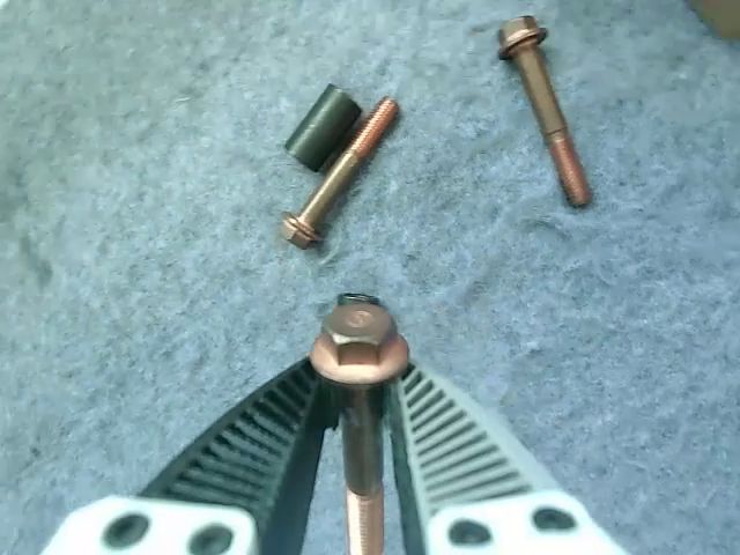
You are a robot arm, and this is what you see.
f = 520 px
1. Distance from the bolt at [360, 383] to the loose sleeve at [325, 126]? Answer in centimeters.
13.4 cm
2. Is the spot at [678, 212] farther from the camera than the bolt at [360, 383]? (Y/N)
Y.
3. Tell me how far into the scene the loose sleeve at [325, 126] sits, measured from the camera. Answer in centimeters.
The depth is 21.7 cm.
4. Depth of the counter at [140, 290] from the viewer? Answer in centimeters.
Close to 25.4 cm.
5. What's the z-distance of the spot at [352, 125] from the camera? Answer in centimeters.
22.3 cm, roughly.
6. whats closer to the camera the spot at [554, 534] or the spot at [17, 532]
The spot at [554, 534] is nearer the lens.
